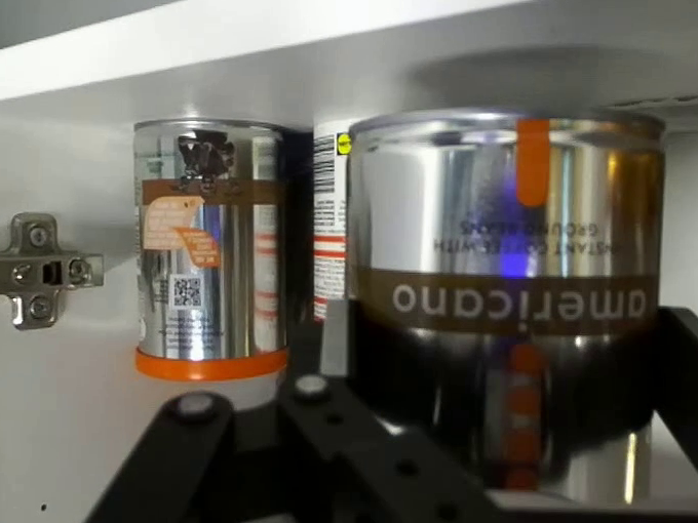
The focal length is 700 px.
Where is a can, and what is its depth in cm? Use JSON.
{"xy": [504, 197], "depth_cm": 13.8}
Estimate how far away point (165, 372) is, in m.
0.327
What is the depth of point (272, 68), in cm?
20.5
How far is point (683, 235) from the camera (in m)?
0.365
